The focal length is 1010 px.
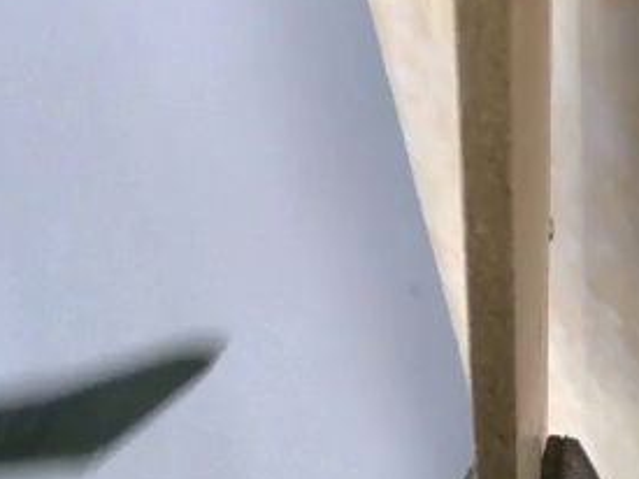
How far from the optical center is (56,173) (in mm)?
591

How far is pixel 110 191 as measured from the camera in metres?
0.60

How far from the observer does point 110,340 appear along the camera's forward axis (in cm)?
61.6

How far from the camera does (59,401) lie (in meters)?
0.31

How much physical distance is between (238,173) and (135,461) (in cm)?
18.2

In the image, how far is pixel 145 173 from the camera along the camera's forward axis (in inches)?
23.80

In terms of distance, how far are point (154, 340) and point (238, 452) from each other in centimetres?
9.0

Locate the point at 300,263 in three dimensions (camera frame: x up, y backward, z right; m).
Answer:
(-0.015, -0.640, -0.009)

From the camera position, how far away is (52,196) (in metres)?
0.59

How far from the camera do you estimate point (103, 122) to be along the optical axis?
23.36 inches

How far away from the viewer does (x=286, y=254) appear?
0.64m

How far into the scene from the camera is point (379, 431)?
678 mm

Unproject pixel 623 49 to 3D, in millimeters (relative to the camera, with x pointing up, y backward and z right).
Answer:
(67, -341, 105)

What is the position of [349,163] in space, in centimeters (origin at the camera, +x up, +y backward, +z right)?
(4.6, -63.6, 2.1)
